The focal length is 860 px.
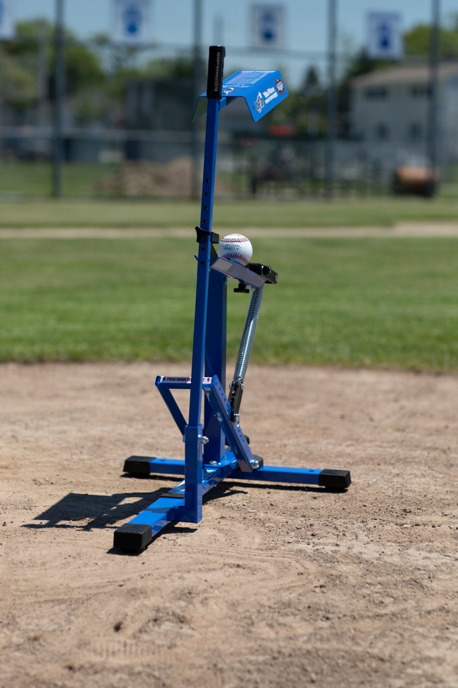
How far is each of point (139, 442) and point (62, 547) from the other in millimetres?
1717

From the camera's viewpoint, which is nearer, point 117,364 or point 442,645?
point 442,645

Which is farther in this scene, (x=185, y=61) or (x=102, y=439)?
(x=185, y=61)

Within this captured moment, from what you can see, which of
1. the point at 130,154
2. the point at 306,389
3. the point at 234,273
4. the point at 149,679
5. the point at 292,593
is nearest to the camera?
the point at 149,679

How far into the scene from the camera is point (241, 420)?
577 centimetres

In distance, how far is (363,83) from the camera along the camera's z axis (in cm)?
4075

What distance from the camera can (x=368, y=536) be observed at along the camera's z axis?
12.3 ft

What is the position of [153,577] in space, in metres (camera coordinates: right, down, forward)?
(-0.29, 0.88, 3.26)

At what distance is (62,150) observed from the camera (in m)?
30.6

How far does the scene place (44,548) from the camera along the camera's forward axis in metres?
3.56

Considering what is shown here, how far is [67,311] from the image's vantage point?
966cm

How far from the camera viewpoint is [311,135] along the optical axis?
34344mm

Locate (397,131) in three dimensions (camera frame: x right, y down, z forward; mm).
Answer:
(8181, -10318, 41844)

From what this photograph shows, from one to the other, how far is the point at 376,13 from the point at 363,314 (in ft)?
77.1

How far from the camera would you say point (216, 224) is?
20.1 meters

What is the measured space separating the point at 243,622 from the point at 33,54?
34047mm

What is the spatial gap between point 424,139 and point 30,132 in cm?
1984

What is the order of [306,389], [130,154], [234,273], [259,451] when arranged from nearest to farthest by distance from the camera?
[234,273], [259,451], [306,389], [130,154]

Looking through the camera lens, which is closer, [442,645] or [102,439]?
[442,645]

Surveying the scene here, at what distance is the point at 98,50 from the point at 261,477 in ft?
85.7

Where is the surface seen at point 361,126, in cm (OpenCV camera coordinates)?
(557, -916, 3628)

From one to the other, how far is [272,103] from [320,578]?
2.13m

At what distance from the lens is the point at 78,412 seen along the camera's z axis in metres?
5.92
